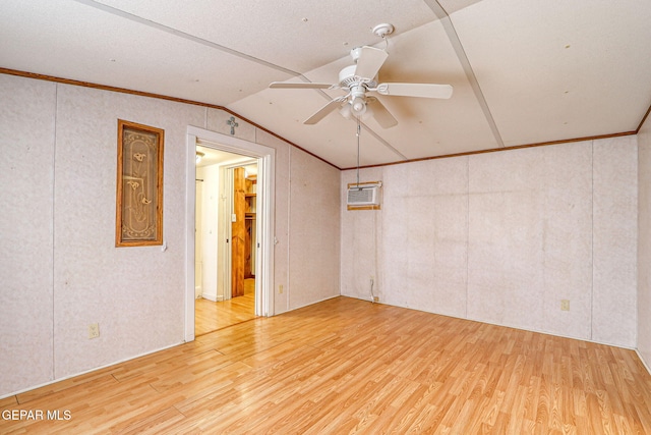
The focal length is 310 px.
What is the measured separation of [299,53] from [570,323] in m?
4.03

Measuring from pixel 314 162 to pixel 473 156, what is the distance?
7.61 feet

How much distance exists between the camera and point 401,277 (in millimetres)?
4773

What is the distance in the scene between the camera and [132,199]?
9.61 feet

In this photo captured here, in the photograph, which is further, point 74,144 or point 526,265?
point 526,265

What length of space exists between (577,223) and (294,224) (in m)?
3.50

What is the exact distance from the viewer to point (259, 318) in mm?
4133

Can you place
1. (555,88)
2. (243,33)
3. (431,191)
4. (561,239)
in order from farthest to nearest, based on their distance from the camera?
(431,191)
(561,239)
(555,88)
(243,33)

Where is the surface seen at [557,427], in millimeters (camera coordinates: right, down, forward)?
(1492, 1345, 1967)

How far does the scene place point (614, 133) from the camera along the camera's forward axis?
3.27m

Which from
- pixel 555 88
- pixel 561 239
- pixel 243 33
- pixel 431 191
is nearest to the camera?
pixel 243 33

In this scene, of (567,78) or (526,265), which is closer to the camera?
(567,78)

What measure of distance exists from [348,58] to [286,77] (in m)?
0.65

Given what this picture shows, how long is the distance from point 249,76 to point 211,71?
1.05ft

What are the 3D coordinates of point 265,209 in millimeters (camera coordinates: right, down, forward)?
(-812, -111, 4184)

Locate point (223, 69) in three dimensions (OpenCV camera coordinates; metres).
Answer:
(-0.86, -1.23, 2.56)

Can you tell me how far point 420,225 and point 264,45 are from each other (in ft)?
10.9

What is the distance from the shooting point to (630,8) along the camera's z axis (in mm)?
1662

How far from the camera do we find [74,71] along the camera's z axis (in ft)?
7.89

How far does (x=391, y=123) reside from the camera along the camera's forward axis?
2.66m

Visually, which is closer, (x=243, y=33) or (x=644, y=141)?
(x=243, y=33)

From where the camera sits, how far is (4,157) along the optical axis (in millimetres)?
2254

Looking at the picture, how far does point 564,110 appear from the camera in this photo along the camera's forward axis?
9.40 feet
